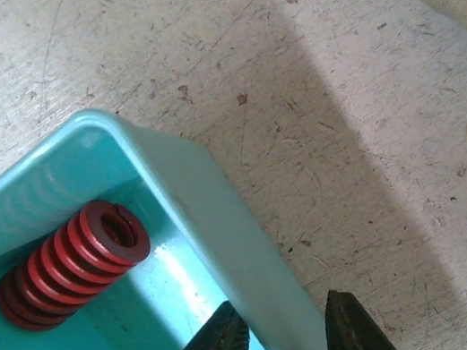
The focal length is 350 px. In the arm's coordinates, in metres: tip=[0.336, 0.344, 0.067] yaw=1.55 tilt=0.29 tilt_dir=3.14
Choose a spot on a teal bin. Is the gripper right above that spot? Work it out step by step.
Teal bin: pixel (212, 256)
Going straight down, the gripper lands at: (280, 312)
Gap right in the picture ≈ -0.014 m
Gap up in the picture ≈ 0.022 m
Picture right, in the arm's axes = (cos(yaw), sin(yaw)) = (cos(1.55), sin(1.55)) = (0.021, 1.000)
Picture up, in the arm's axes = (-sin(yaw), cos(yaw)) = (-1.000, 0.021)
Move = gap right × picture right + gap up × picture up = -0.014 × (0.021, 1.000) + 0.022 × (-1.000, 0.021) = (-0.022, -0.014) m
Goal = tip + move = (0.336, 0.344) + (-0.022, -0.014) = (0.314, 0.330) m
Length of the move = √((-0.022)² + (-0.014)²) = 0.026 m
Lined up (within 0.02 m)? 0.026 ≥ 0.02, so no
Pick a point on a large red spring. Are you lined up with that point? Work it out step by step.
Large red spring: pixel (103, 241)
Going straight down, the gripper lands at: (280, 312)
Gap right in the picture ≈ -0.062 m
Gap up in the picture ≈ 0.012 m
Picture right, in the arm's axes = (cos(yaw), sin(yaw)) = (cos(1.55), sin(1.55)) = (0.021, 1.000)
Picture up, in the arm's axes = (-sin(yaw), cos(yaw)) = (-1.000, 0.021)
Move = gap right × picture right + gap up × picture up = -0.062 × (0.021, 1.000) + 0.012 × (-1.000, 0.021) = (-0.013, -0.062) m
Goal = tip + move = (0.336, 0.344) + (-0.013, -0.062) = (0.323, 0.282) m
Length of the move = √((-0.013)² + (-0.062)²) = 0.063 m
Lined up (within 0.02 m)? 0.063 ≥ 0.02, so no
